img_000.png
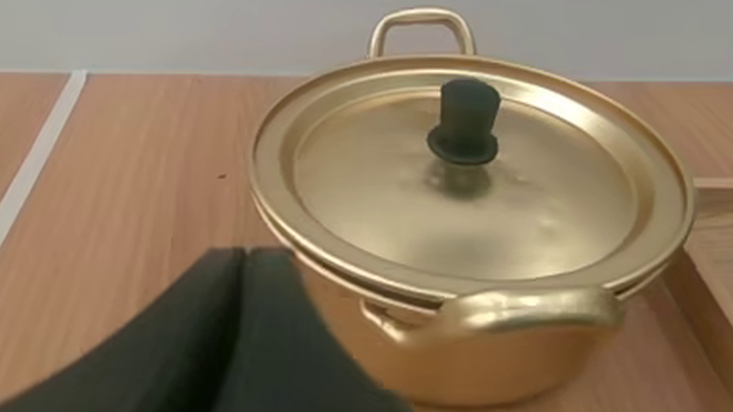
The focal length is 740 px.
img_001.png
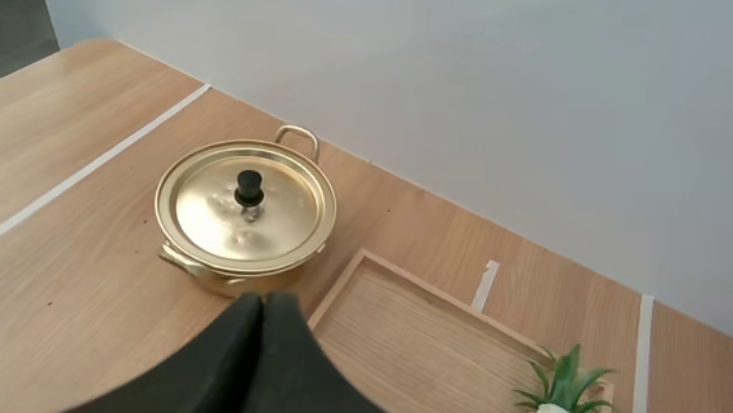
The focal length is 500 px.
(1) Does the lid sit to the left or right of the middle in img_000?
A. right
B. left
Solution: A.
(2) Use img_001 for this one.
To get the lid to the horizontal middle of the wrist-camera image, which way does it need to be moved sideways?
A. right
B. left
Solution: A.
